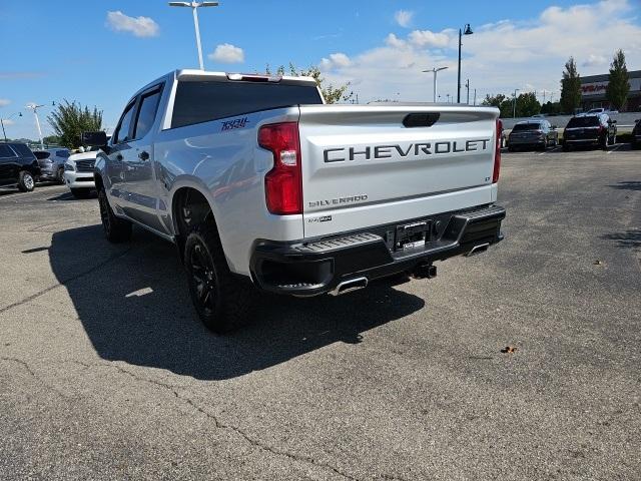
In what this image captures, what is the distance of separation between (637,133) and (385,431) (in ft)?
76.1

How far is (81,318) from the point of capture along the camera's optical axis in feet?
14.1

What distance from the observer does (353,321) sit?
155 inches

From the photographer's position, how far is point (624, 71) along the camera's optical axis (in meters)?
62.1

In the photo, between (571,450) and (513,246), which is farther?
(513,246)

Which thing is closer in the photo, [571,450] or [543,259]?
[571,450]

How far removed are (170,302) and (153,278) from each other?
3.14 ft

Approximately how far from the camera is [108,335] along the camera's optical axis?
12.7 ft

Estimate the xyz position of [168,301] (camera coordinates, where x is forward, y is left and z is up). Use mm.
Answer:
(4617, 1490, -595)

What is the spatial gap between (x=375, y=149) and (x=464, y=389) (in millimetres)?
1588

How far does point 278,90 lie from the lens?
16.5 feet

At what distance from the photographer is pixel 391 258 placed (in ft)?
10.00

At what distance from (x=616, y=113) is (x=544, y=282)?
5281 cm

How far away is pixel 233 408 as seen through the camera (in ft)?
9.14

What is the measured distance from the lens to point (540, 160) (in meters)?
18.9

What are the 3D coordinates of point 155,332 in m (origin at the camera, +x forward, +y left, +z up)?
(3.90, 1.37, -0.76)

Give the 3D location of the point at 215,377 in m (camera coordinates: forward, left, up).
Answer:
(3.15, 0.70, -0.92)

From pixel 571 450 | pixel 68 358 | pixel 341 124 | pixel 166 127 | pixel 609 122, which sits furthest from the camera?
pixel 609 122

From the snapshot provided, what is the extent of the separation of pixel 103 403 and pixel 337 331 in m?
1.73

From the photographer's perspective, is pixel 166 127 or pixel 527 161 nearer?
pixel 166 127

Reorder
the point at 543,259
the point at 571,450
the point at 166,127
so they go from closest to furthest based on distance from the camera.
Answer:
1. the point at 571,450
2. the point at 166,127
3. the point at 543,259

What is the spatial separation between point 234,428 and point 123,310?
2336 millimetres

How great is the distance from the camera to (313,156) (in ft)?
9.04
